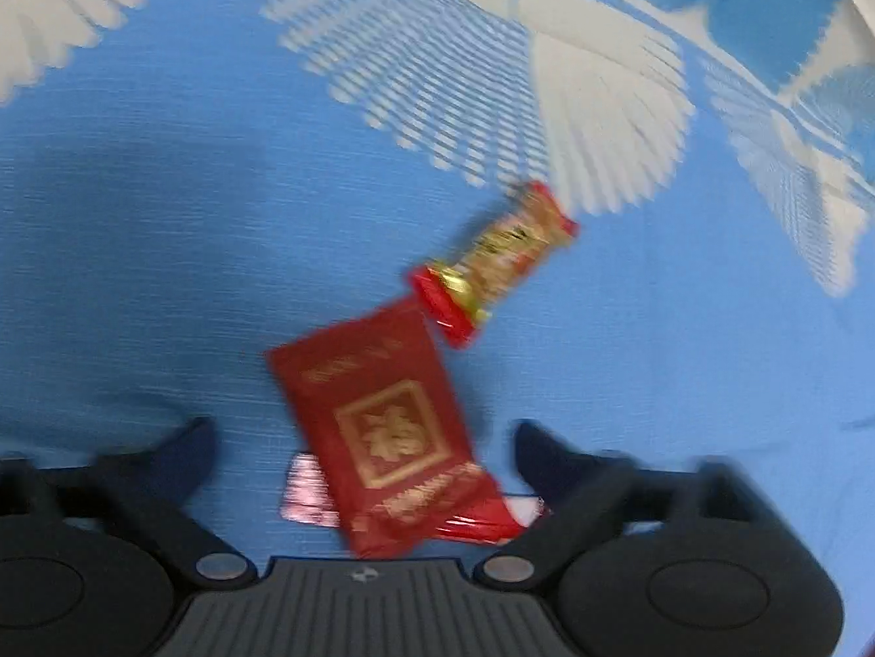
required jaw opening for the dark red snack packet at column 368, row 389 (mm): 48
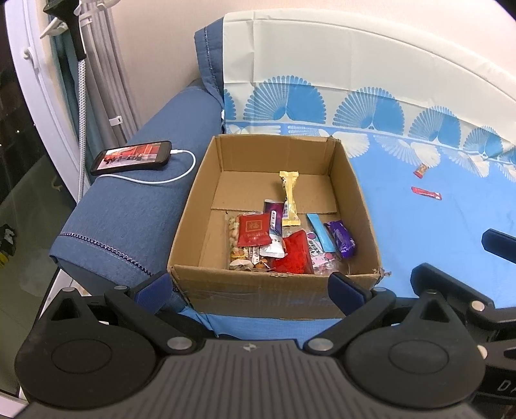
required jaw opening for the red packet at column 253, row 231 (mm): 51
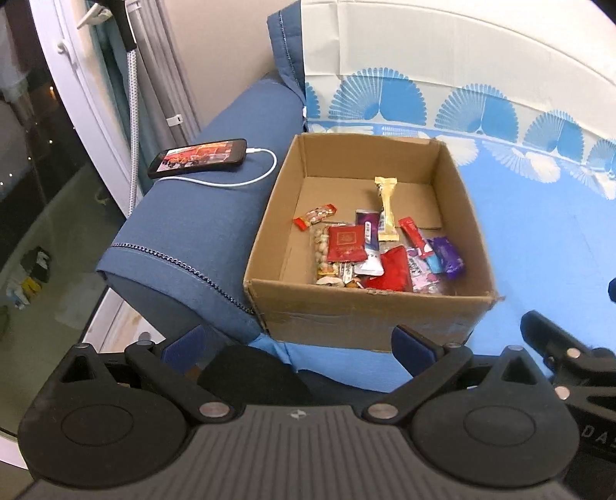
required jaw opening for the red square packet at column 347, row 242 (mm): 51
